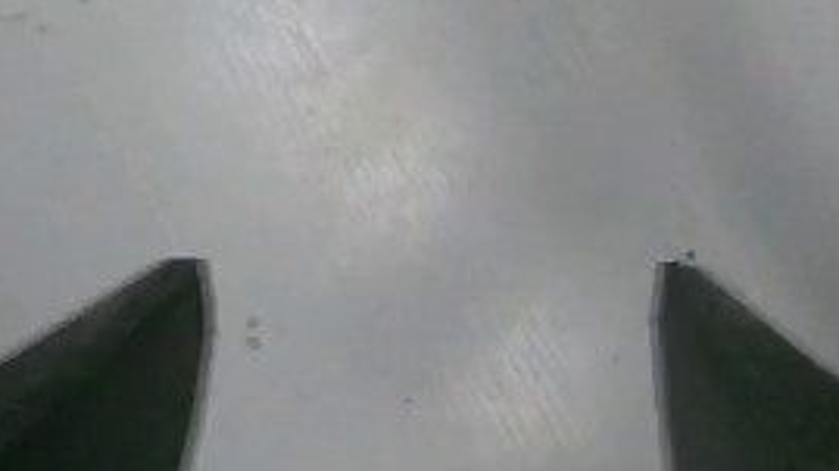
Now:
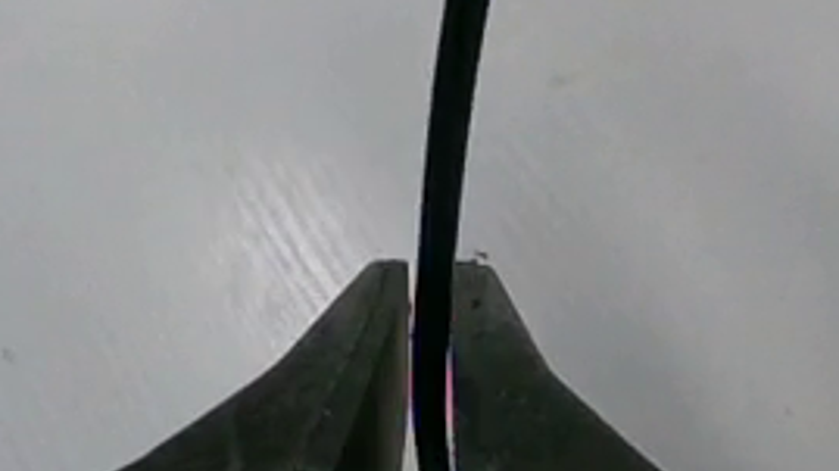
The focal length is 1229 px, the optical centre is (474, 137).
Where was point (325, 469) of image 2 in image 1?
on the gripper
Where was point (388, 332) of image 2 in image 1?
on the gripper
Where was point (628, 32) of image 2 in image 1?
out of view
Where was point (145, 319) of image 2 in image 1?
out of view
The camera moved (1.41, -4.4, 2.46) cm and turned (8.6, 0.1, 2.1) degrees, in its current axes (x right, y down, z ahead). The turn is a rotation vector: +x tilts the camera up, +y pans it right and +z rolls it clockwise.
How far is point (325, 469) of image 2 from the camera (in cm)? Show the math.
In image 1: it moves with the camera, so can't triangulate
Depth ≈ 9.0 cm
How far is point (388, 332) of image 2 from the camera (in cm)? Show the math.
In image 1: it moves with the camera, so can't triangulate
Depth ≈ 12.9 cm
